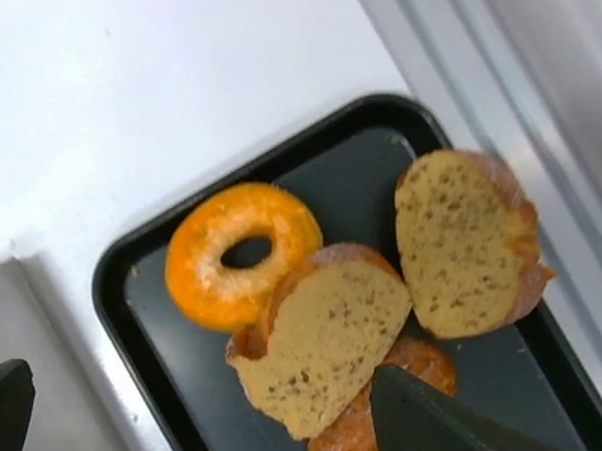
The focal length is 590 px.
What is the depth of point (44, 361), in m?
0.381
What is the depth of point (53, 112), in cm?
40.1
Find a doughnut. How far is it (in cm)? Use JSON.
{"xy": [224, 297], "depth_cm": 35.3}
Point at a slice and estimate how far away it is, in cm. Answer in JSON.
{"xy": [474, 273], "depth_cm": 34.0}
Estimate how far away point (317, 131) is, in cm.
36.4
